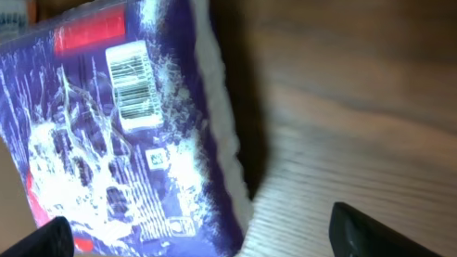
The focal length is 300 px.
- Suppose the arm on whichever side of the frame is closer handles the white barcode label @ 133,84. Is that the right-side arm?
= no
- If you convert top-origin pixel y to y-up coordinates using y' = height - y, which has the larger y', the white barcode label @ 133,84 or the purple packet @ 120,126?
= the white barcode label
